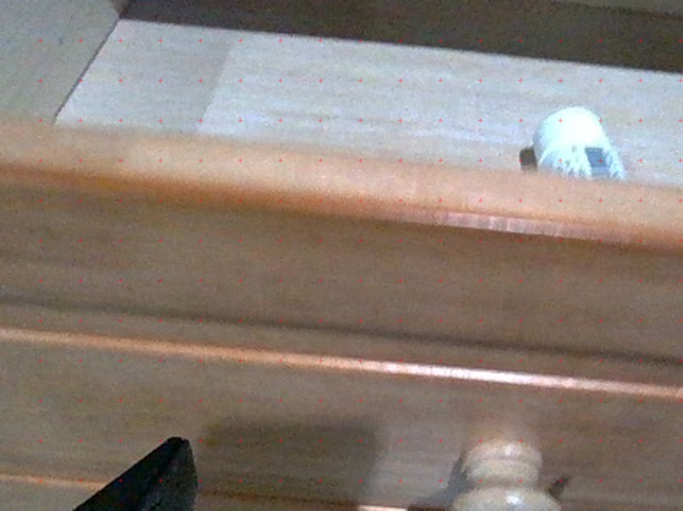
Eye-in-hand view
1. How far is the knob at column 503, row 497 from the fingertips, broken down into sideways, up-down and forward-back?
0.011 m to the right, 0.035 m down, 0.031 m forward
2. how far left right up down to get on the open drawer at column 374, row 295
0.015 m to the left, 0.014 m up
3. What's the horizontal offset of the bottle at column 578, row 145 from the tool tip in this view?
0.053 m to the right
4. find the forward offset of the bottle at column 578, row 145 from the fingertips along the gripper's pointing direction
0.180 m
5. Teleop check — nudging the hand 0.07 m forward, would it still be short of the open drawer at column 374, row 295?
no
